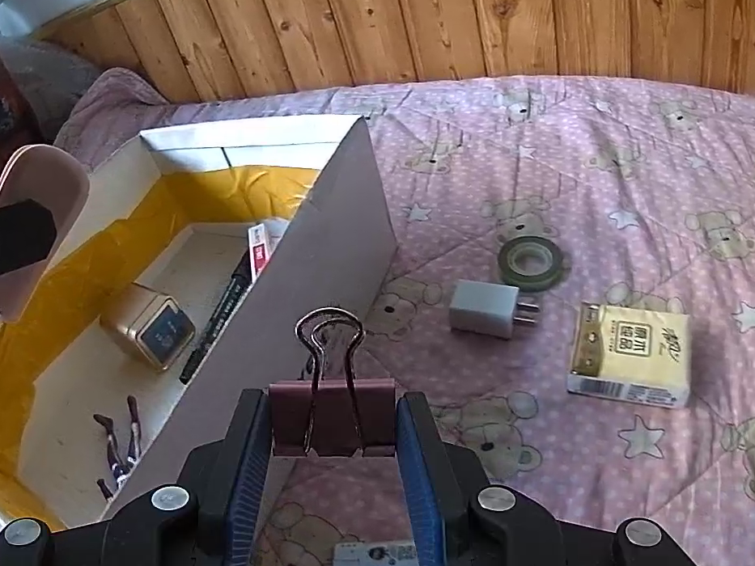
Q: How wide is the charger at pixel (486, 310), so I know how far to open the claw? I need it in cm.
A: Approx. 3 centimeters.
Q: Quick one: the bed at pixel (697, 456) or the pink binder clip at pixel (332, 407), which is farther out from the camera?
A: The bed.
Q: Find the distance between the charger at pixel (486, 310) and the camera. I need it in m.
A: Approx. 0.30 meters.
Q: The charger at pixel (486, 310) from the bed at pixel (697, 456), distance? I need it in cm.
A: Approx. 16 centimeters.
